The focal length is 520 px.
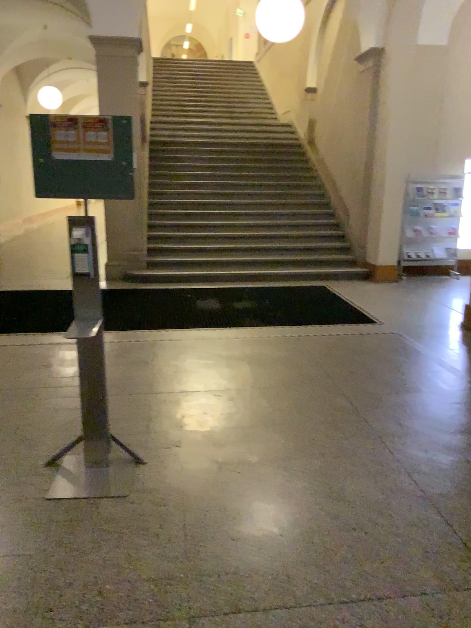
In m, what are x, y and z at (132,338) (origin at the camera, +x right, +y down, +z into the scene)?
(-0.97, 0.30, 4.93)

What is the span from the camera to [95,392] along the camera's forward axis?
2781 mm

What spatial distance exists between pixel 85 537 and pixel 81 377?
0.85 metres

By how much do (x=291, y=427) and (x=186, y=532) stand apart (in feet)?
3.82

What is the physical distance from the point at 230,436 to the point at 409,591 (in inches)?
54.4

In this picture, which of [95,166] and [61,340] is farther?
[61,340]

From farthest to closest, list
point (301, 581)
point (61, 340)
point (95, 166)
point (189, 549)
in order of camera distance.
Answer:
1. point (61, 340)
2. point (95, 166)
3. point (189, 549)
4. point (301, 581)

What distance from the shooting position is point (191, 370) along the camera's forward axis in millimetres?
4184

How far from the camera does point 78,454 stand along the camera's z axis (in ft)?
9.48

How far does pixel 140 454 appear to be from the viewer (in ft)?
9.59

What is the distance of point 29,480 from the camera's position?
8.72 feet

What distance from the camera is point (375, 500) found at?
253cm

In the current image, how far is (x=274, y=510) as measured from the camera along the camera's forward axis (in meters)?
2.45

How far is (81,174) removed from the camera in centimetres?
262

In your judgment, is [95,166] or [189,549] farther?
[95,166]

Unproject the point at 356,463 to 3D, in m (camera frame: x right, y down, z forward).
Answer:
(0.66, 0.86, 2.85)

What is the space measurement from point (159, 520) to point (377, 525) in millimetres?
990

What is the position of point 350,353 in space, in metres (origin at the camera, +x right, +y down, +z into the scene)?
(1.03, 0.41, 4.59)

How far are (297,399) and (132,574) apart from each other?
6.13 feet

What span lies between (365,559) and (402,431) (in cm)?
120

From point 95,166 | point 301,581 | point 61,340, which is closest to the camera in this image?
point 301,581

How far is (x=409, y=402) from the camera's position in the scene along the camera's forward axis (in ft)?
11.9
